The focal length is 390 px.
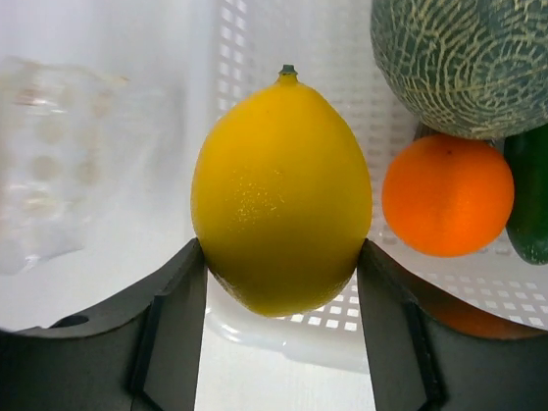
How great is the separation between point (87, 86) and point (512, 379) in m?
0.388

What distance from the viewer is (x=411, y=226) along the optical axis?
0.717 ft

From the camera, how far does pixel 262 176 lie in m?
0.114

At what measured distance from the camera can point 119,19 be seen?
339 millimetres

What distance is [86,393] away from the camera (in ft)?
0.196

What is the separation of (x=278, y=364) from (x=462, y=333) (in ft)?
0.949

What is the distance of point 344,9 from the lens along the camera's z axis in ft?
0.929

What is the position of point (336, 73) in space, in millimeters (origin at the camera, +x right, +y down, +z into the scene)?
(48, -101, 289)

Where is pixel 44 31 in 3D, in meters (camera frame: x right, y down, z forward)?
(-0.215, -0.163, 0.362)

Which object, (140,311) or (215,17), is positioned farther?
(215,17)

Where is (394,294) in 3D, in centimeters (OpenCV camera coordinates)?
(3.0, 2.2, 9.3)

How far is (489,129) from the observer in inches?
7.15

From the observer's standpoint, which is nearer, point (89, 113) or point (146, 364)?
point (146, 364)

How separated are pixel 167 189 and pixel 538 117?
0.902 ft

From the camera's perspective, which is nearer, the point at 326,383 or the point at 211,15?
the point at 211,15

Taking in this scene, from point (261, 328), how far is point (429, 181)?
0.124m

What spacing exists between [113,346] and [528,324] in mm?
232

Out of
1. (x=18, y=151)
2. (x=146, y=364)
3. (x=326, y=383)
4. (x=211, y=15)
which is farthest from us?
(x=18, y=151)

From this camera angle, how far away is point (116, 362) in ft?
0.214

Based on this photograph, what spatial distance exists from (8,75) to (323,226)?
401mm

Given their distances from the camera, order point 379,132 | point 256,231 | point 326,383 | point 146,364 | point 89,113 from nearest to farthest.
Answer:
point 146,364 < point 256,231 < point 379,132 < point 326,383 < point 89,113

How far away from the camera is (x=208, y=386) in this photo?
346 mm

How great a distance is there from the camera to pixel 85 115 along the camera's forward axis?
1.169ft
